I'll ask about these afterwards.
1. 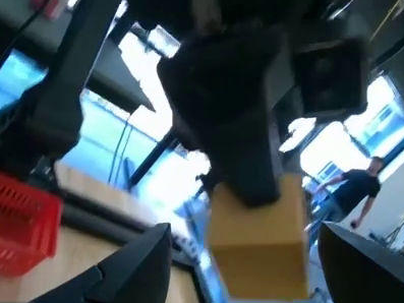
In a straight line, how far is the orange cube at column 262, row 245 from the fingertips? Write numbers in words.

One centimetre.

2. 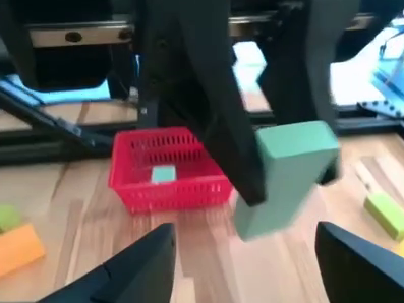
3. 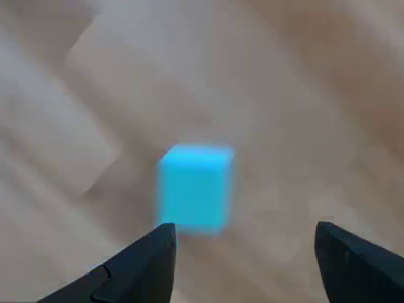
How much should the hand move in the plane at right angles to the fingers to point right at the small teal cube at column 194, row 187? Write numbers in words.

Two centimetres left; zero centimetres up.

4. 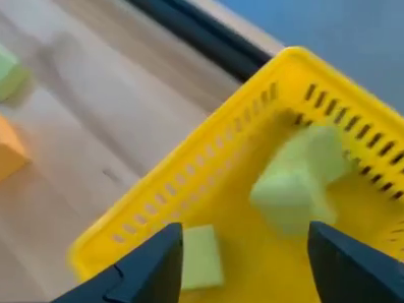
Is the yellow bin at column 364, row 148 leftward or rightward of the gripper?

Right.

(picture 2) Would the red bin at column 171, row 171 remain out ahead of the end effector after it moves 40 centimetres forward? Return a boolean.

False

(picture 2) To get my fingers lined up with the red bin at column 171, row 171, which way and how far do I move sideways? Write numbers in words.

Seven centimetres left.

